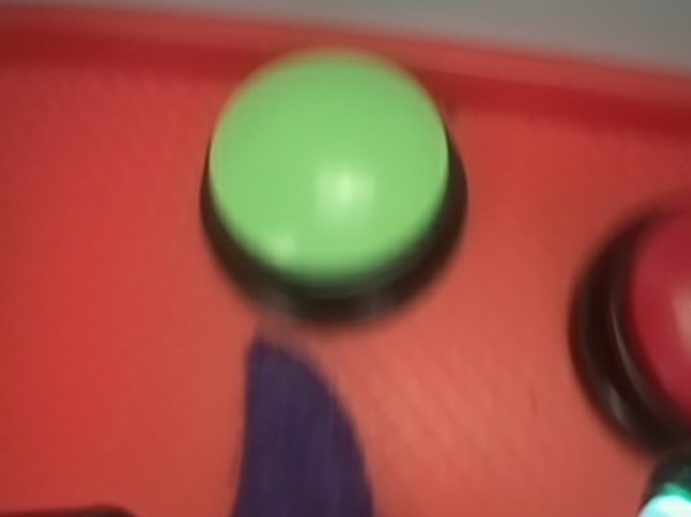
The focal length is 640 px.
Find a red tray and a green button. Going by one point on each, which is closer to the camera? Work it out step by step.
Red tray: pixel (37, 332), depth ≈ 20.4 cm
Green button: pixel (330, 144), depth ≈ 18.3 cm
Comparison: 18.3 < 20.4
Answer: green button
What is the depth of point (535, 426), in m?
0.196
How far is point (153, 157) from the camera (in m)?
0.223
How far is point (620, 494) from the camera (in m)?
0.190
